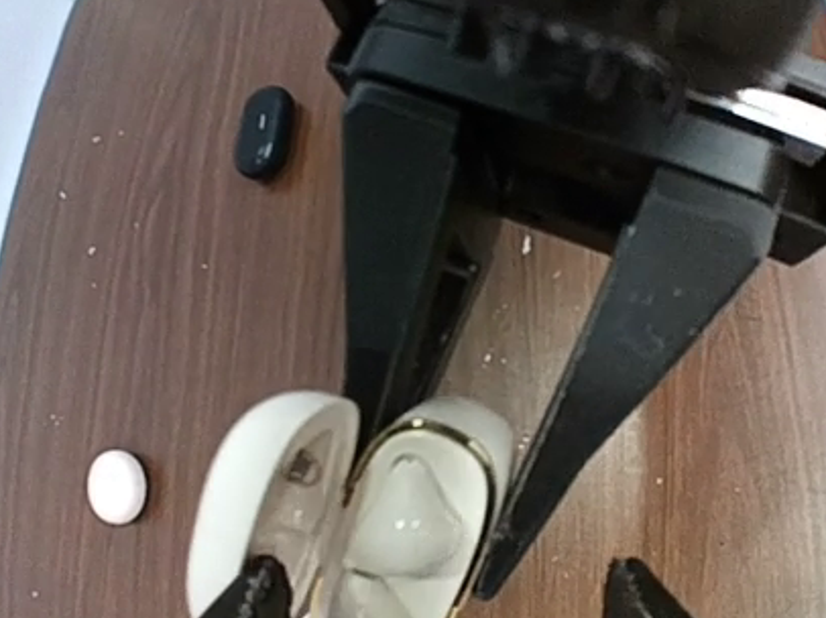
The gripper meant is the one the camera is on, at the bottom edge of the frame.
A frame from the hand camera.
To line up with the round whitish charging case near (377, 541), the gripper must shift left.
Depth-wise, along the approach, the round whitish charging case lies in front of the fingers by 0.5 cm.
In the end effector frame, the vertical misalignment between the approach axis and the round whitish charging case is 0.6 cm up.
